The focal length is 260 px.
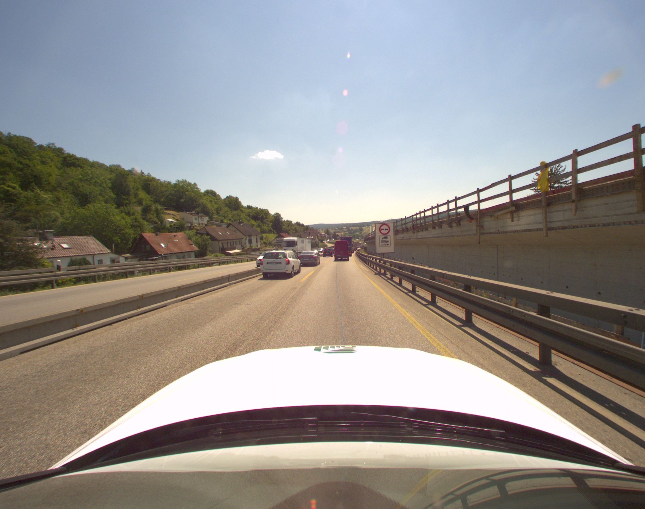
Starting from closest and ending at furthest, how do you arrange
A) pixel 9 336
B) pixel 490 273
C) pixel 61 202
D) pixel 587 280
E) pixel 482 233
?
pixel 9 336 < pixel 587 280 < pixel 482 233 < pixel 490 273 < pixel 61 202

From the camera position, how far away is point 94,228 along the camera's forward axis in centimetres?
5550

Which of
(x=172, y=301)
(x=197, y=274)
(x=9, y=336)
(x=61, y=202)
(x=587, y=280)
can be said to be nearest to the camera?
(x=9, y=336)

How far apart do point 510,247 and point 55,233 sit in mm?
70871

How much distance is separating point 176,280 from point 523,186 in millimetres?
16824

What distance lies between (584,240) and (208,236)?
70.8 m

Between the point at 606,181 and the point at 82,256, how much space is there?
58111 millimetres

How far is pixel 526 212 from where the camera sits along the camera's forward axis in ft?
31.3

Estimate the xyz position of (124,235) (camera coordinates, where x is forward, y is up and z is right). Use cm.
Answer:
(5652, 395, -4180)

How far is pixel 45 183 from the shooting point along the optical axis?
6915 cm

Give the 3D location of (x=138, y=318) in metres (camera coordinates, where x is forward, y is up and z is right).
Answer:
(6.27, -1.48, -4.28)

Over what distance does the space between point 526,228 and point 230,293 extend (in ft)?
37.5

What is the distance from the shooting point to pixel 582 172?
7.14 meters

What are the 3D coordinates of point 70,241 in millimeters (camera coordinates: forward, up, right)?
(43576, 2203, -40662)

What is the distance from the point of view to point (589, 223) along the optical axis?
715 cm

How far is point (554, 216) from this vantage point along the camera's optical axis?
830 cm

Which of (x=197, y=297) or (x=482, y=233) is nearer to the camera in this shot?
(x=197, y=297)

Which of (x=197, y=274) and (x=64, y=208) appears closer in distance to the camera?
(x=197, y=274)

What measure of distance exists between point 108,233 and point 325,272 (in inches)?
2218

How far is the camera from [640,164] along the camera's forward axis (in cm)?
571

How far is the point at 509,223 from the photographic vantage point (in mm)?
10540

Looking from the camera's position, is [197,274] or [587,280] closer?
[587,280]

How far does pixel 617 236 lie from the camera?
6.90 meters
